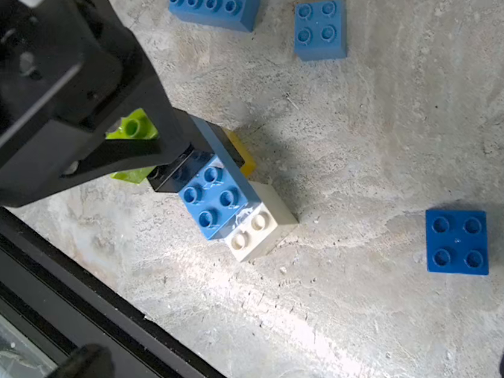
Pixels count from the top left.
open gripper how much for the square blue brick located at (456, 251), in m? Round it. about 0.03 meters
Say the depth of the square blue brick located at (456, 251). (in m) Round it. about 0.22 meters
